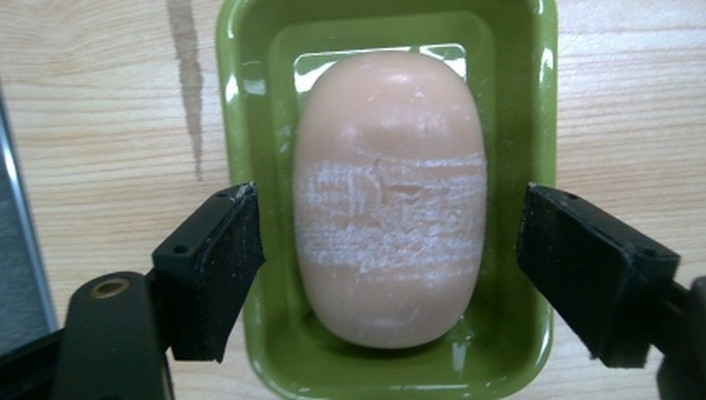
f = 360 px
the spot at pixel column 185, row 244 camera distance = 6.6 cm
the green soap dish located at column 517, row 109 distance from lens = 10.4 cm
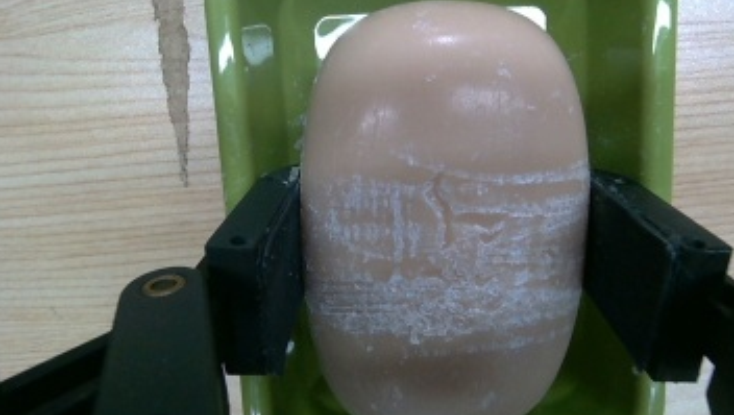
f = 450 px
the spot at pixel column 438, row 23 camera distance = 7.6 cm
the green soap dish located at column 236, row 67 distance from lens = 8.8 cm
